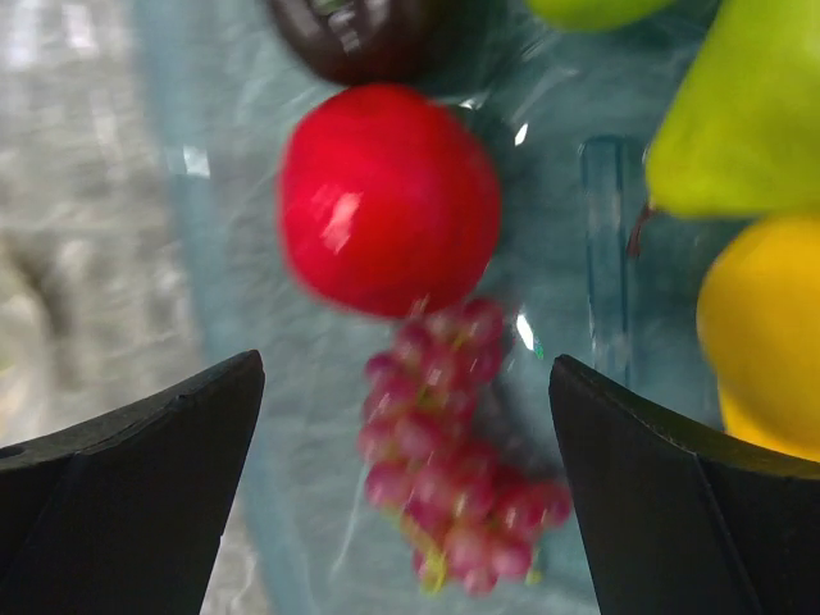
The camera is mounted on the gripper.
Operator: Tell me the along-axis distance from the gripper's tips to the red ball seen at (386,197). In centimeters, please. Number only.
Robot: 2.9
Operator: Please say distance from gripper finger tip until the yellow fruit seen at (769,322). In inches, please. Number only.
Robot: 3.8
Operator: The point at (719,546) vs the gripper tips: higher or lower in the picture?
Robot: Lower.
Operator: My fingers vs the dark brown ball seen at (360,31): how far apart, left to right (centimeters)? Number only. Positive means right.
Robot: -1.2
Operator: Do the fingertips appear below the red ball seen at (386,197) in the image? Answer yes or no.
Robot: Yes.
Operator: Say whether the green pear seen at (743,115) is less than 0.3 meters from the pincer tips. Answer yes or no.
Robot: Yes.
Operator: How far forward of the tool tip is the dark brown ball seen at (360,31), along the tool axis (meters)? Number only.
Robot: 0.070
